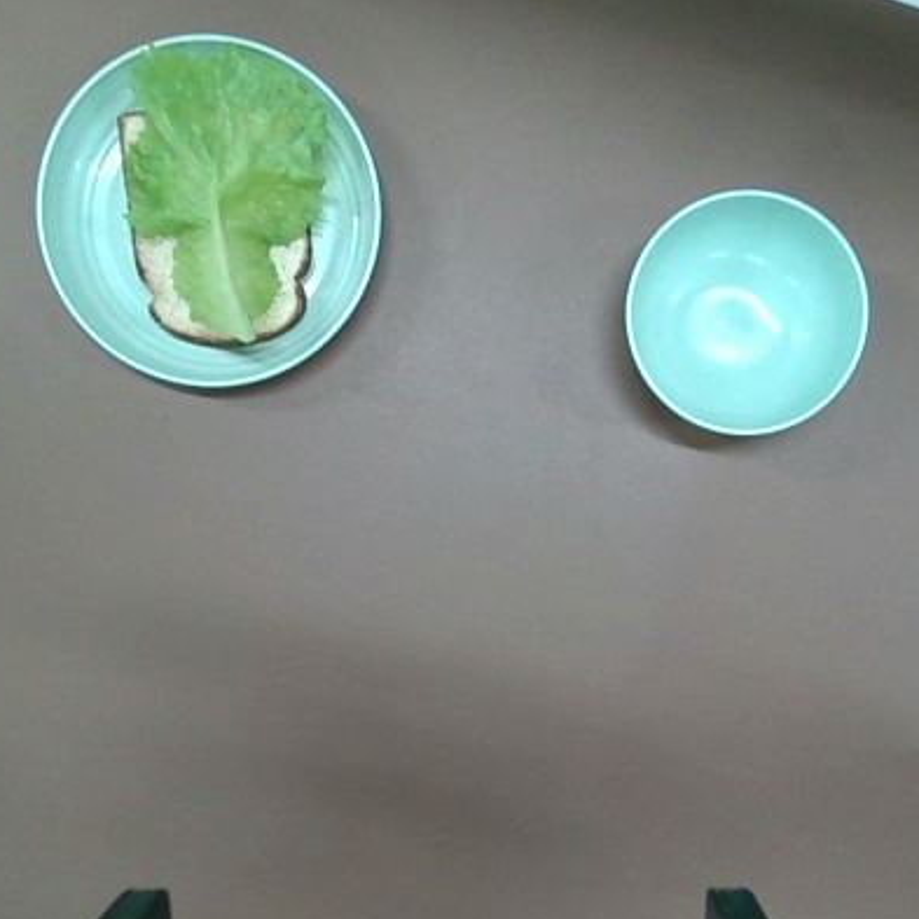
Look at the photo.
| the pale green bowl at (749, 300)_width | 13.4 centimetres |
